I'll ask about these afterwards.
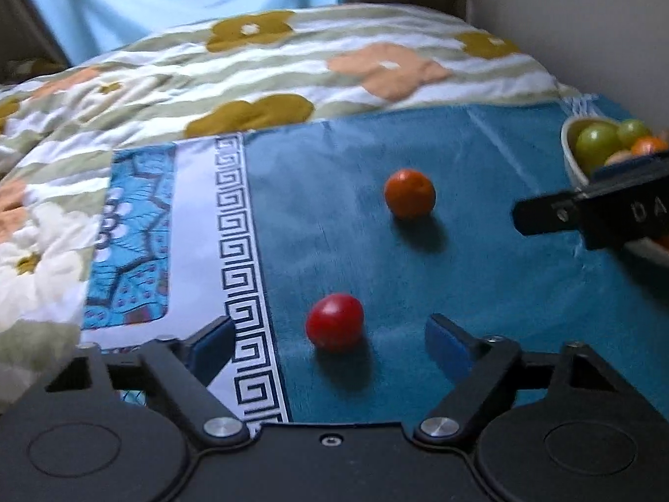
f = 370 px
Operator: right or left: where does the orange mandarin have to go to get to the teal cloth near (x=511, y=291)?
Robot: right
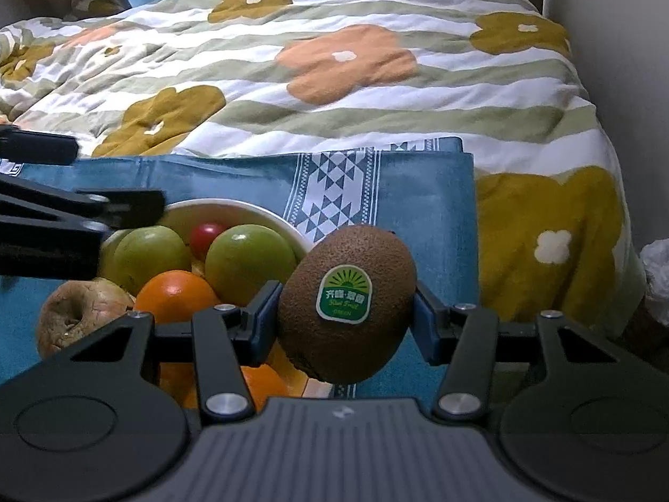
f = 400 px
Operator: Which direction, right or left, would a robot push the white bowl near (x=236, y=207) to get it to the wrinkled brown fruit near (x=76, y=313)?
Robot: left
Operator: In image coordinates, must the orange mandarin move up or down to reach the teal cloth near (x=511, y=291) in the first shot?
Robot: down
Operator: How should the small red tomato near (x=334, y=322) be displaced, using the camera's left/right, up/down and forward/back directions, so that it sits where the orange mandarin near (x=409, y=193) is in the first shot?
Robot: right by 5.1 cm, then up by 7.3 cm, then forward by 5.4 cm
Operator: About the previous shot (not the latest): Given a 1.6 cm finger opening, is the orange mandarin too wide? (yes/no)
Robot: yes
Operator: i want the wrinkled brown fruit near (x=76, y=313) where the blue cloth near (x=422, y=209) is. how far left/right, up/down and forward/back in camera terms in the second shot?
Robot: right by 21.2 cm, then up by 5.9 cm, then forward by 9.5 cm
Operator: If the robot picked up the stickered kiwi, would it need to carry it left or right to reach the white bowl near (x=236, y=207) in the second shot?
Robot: left
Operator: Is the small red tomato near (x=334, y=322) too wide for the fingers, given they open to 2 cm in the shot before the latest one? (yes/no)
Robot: yes
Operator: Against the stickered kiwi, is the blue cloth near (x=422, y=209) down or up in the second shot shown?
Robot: up
